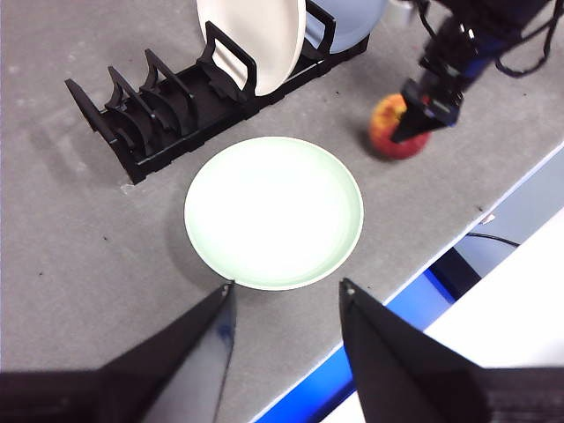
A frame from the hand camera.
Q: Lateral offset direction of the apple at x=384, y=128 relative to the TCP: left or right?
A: I'm going with right.
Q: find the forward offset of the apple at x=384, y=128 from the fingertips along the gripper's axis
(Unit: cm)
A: 38.5 cm from the fingertips.
